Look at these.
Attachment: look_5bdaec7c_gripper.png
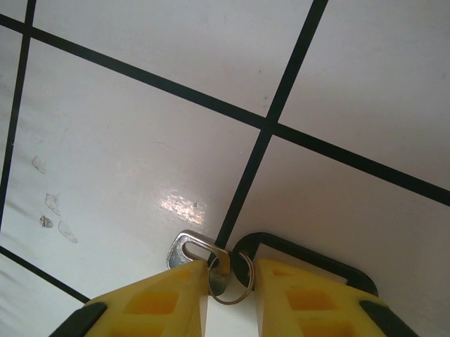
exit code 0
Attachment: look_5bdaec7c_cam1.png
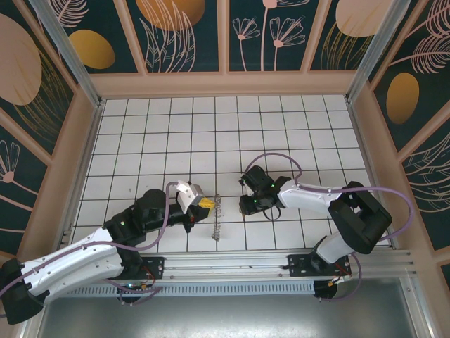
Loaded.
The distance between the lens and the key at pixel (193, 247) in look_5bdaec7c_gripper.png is 4.0 inches.
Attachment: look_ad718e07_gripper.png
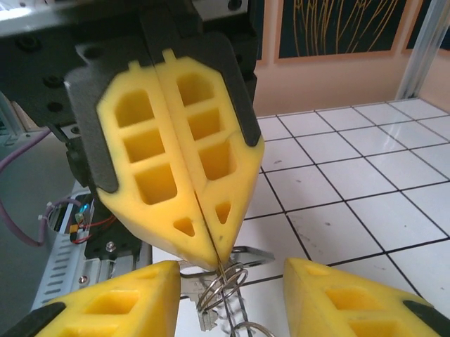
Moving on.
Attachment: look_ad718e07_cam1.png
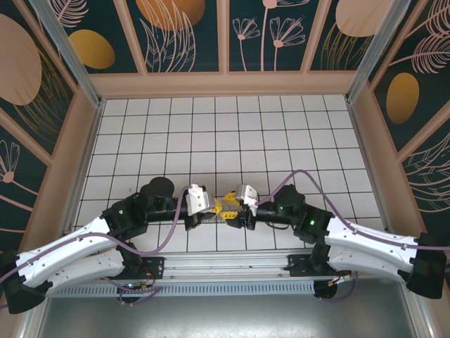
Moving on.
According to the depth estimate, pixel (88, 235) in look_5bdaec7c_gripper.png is 4.5 inches from the camera.
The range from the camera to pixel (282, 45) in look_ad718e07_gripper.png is 25.7 inches.
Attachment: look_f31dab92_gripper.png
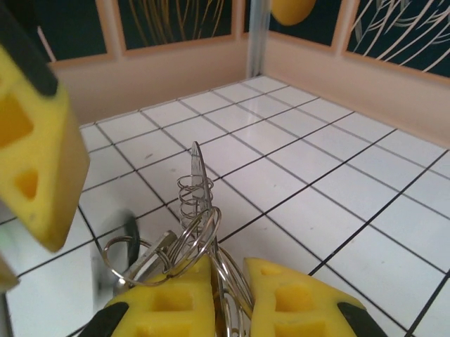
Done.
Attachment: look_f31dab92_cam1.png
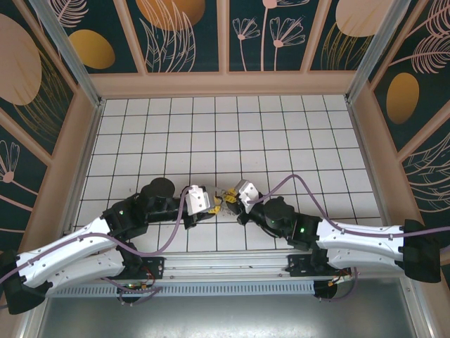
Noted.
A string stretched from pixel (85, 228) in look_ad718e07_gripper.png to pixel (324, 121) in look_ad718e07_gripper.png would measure 21.0 inches.
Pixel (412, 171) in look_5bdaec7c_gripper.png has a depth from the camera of 3.1 inches.
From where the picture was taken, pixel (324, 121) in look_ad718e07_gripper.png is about 25.3 inches away.
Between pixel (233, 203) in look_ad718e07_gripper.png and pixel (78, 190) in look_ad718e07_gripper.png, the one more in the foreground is pixel (233, 203) in look_ad718e07_gripper.png.
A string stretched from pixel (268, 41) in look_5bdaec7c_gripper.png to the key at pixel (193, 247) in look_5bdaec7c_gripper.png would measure 2.9 inches.
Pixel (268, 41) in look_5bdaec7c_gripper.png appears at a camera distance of 3.3 inches.
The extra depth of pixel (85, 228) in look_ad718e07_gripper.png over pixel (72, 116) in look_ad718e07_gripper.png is 10.8 inches.
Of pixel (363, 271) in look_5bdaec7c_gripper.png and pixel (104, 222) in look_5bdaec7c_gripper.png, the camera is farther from pixel (104, 222) in look_5bdaec7c_gripper.png.
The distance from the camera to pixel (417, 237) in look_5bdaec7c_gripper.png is 3.2 inches.
